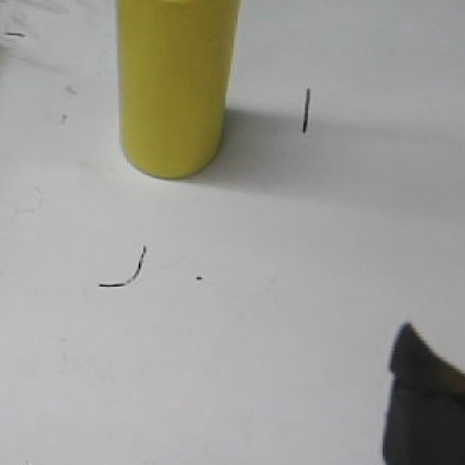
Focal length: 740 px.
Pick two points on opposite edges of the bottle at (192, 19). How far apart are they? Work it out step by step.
True size ≈ 5.8 cm
Edges: (118, 19), (237, 19)
Size in pixels = 237 − 118 = 119 px
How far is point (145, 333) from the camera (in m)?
0.399
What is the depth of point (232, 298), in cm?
41.0
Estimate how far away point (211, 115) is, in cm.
41.5
